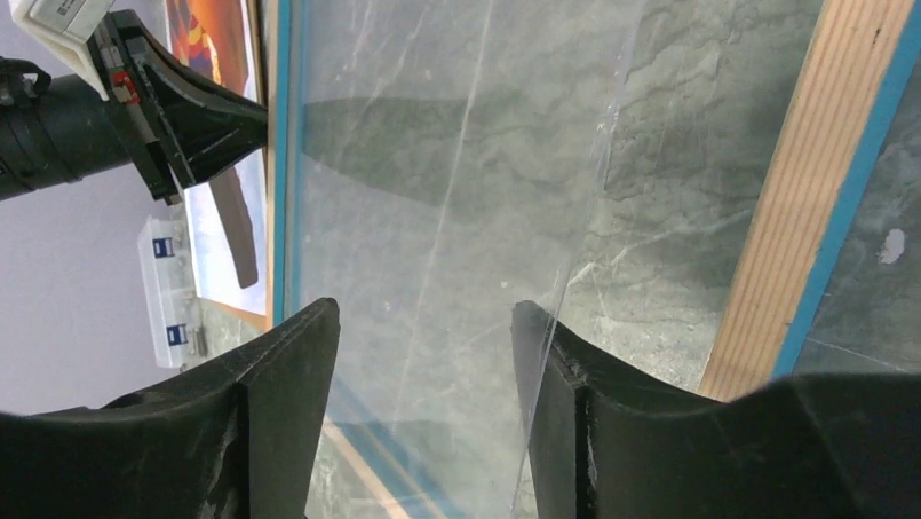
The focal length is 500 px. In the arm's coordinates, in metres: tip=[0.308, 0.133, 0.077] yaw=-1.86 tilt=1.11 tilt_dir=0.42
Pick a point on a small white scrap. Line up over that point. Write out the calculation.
Small white scrap: at (891, 250)
Spot straight below the gripper: (567, 283)
Error right in the image ≈ 0.092 m
Error up in the image ≈ 0.022 m
Image right, in the arm's axes = (cos(yaw), sin(yaw)) = (cos(-1.86), sin(-1.86)) = (-0.285, -0.958)
Image up, in the arm's axes = (-sin(yaw), cos(yaw)) = (0.958, -0.285)
Move = error right × image right + error up × image up = 0.092 × (-0.285, -0.958) + 0.022 × (0.958, -0.285) = (-0.005, -0.094) m
Goal = tip + move = (0.308, 0.133) + (-0.005, -0.094) = (0.303, 0.039) m
Distance to move = √((-0.005)² + (-0.094)²) = 0.094 m
Lined up already (within 0.02 m)? 0.094 ≥ 0.02, so no
